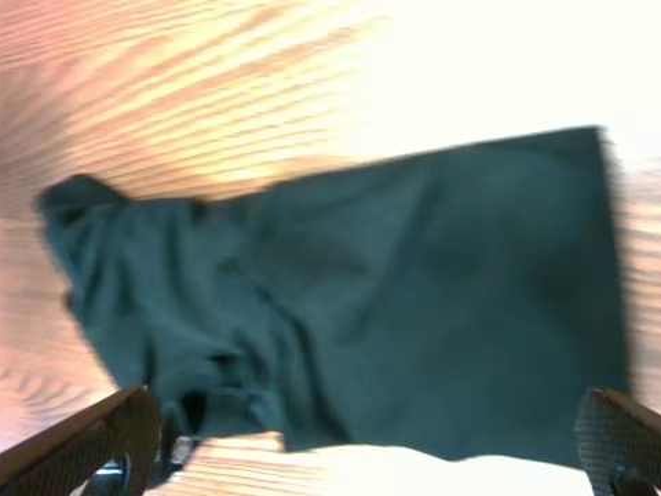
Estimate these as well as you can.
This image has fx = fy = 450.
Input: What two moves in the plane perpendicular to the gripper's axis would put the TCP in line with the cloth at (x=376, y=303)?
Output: 0.4 centimeters to the right; 6.4 centimeters down.
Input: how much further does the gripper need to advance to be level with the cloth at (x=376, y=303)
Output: About 14.6 centimeters.
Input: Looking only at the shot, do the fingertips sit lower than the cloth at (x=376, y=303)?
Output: Yes.
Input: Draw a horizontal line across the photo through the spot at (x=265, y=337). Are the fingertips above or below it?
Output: Below.
